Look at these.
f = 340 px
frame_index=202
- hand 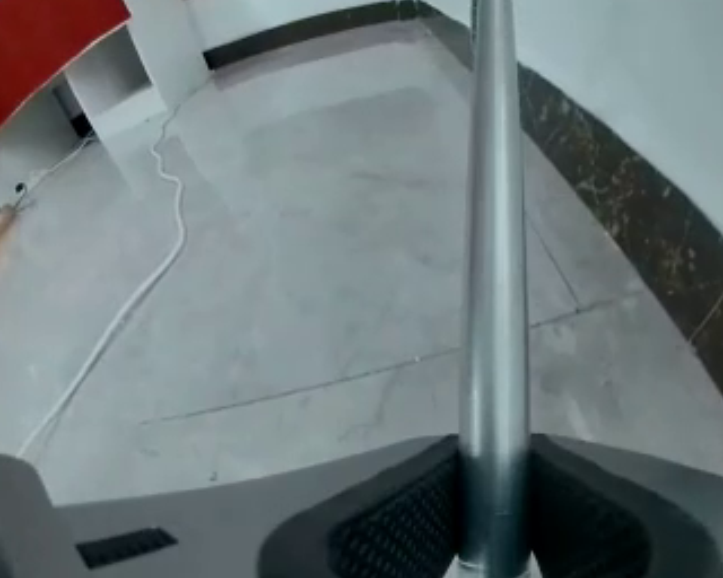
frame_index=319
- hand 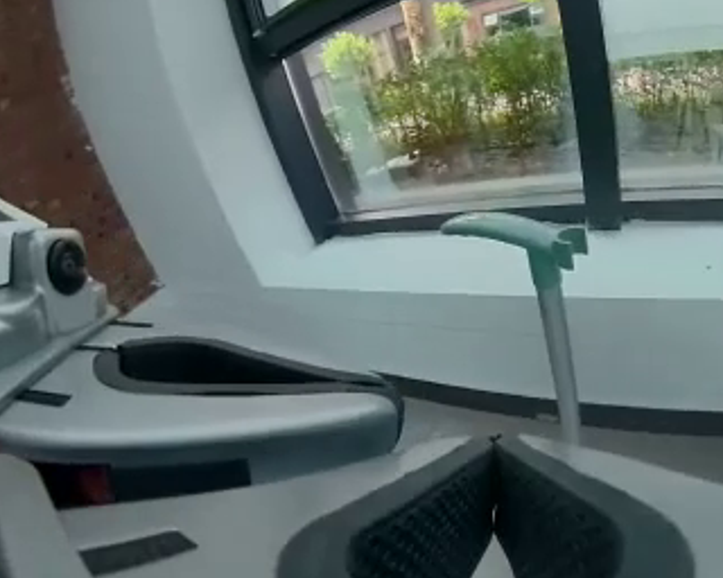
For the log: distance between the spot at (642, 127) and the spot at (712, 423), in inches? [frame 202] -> 9.3 in
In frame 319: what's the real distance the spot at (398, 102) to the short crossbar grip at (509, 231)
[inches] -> 34.3 in
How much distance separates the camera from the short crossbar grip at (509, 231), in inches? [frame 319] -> 8.2 in
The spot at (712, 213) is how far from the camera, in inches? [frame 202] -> 5.2 in
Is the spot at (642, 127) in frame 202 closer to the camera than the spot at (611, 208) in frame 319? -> yep
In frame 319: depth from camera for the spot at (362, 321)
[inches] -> 37.0 in
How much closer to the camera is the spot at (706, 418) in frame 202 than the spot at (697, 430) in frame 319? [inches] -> 13.1 in
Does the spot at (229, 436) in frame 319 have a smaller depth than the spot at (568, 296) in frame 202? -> yep
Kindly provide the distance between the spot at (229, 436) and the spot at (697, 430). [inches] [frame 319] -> 35.1 in
